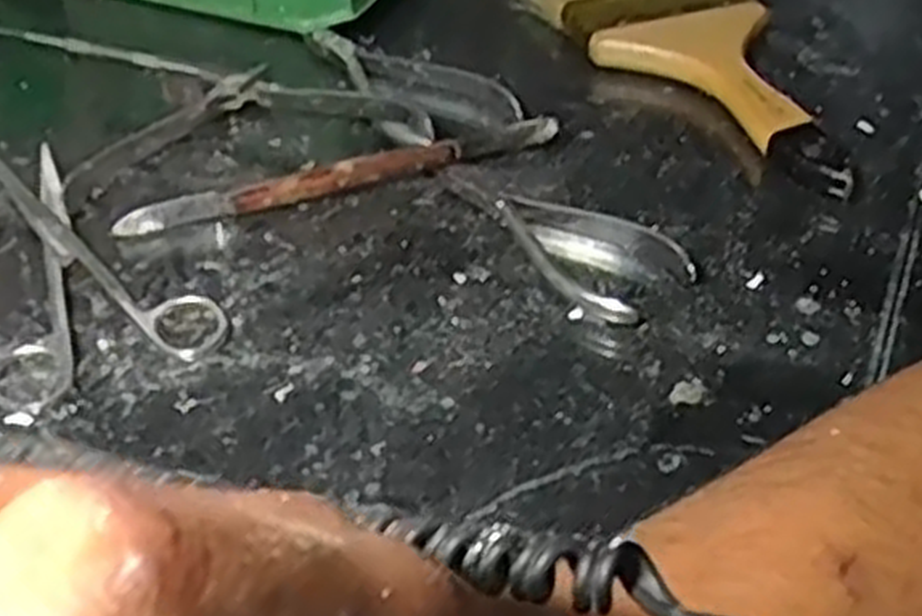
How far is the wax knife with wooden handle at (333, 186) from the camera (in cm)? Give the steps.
Endpoints: (111, 231), (558, 126)
Physical size ≈ 18.1 cm
Size in the image = sqrt((558 - 111)^2 + (231 - 126)^2) = 459 px
Focal length ≈ 1080 px
Distance from the camera = focal length * physical size / size in the image = 1080 * 18.1 / 459 = 42.6 cm
